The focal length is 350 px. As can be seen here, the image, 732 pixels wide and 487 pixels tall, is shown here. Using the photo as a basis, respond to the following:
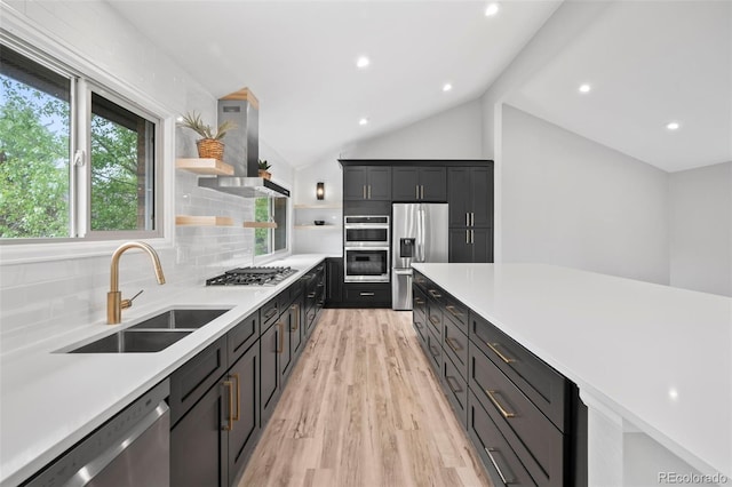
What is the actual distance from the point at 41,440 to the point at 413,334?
3872 millimetres

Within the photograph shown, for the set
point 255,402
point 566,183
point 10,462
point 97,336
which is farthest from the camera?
point 566,183

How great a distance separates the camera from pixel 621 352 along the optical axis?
3.33ft

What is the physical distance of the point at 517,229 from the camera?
573cm

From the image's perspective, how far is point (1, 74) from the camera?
122 cm

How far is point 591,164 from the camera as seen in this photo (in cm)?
584

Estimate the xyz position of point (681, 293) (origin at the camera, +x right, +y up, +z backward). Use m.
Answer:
(1.81, -0.29, -2.00)

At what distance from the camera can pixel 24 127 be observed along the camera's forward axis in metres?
1.31

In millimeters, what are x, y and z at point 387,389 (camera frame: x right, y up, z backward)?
(166, -1144, -2736)

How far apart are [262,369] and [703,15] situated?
4585 mm

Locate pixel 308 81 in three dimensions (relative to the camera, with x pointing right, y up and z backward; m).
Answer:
(-0.54, 1.51, -3.24)

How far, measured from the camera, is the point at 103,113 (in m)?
1.75

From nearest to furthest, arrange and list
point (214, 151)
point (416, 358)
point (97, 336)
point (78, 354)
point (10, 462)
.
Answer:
point (10, 462), point (78, 354), point (97, 336), point (214, 151), point (416, 358)

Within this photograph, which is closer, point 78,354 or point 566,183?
point 78,354

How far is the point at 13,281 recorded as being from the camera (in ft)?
3.85

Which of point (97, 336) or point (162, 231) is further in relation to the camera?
point (162, 231)

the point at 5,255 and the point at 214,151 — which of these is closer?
the point at 5,255

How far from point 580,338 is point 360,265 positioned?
4.54 metres

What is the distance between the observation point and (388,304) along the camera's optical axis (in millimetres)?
5633

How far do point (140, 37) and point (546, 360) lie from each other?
96.7 inches

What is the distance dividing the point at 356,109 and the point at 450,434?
3809mm

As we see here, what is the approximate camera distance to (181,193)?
2.36 meters

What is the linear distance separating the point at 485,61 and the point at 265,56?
10.5 feet
